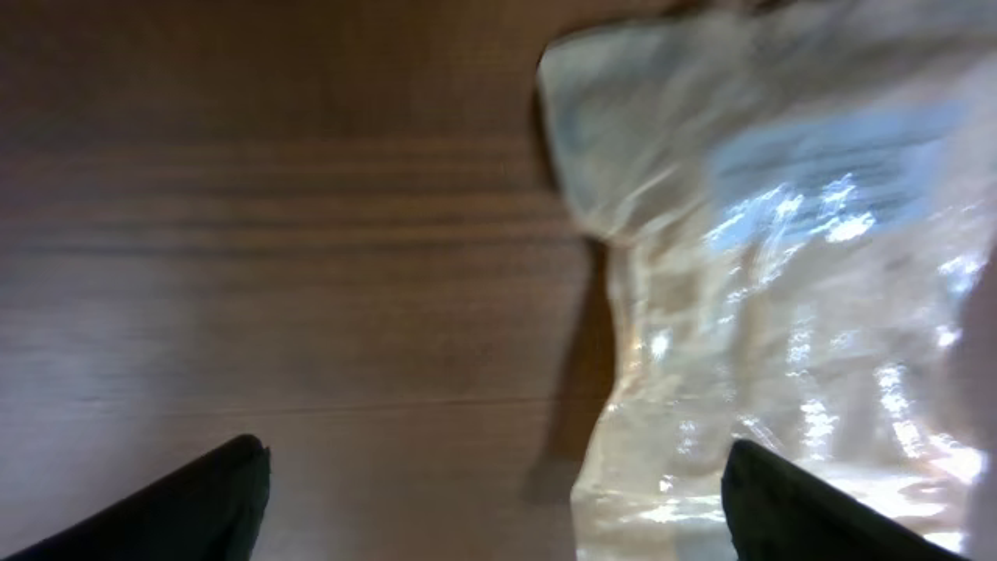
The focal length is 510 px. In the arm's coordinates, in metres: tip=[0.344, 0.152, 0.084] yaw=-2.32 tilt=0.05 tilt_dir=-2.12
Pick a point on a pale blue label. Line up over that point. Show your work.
Pale blue label: pixel (829, 178)
Going straight down, the gripper lands at: (483, 271)
Offset right in the picture ≈ 0.115 m
Offset up in the picture ≈ 0.033 m
Picture right, in the arm's axes = (cos(yaw), sin(yaw)) = (cos(-2.32), sin(-2.32)) = (-0.681, -0.732)
Picture up, in the arm's axes = (-sin(yaw), cos(yaw)) = (0.732, -0.681)
Move = offset right × picture right + offset up × picture up = 0.115 × (-0.681, -0.732) + 0.033 × (0.732, -0.681) = (-0.054, -0.107) m
Target = tip + move = (0.344, 0.152) + (-0.054, -0.107) = (0.290, 0.045) m
Length of the move = √((-0.054)² + (-0.107)²) = 0.120 m
Lined up before the move (within 0.02 m)? 0.120 ≥ 0.02, so no
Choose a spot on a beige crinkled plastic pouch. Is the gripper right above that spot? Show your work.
Beige crinkled plastic pouch: pixel (773, 145)
Going straight down, the gripper lands at: (483, 271)
Offset right in the picture ≈ 0.094 m
Offset up in the picture ≈ 0.044 m
Picture right, in the arm's axes = (cos(yaw), sin(yaw)) = (cos(-2.32), sin(-2.32)) = (-0.681, -0.732)
Picture up, in the arm's axes = (-sin(yaw), cos(yaw)) = (0.732, -0.681)
Move = offset right × picture right + offset up × picture up = 0.094 × (-0.681, -0.732) + 0.044 × (0.732, -0.681) = (-0.032, -0.099) m
Target = tip + move = (0.344, 0.152) + (-0.032, -0.099) = (0.312, 0.053) m
Length of the move = √((-0.032)² + (-0.099)²) = 0.104 m
Lined up (within 0.02 m)? 0.104 ≥ 0.02, so no
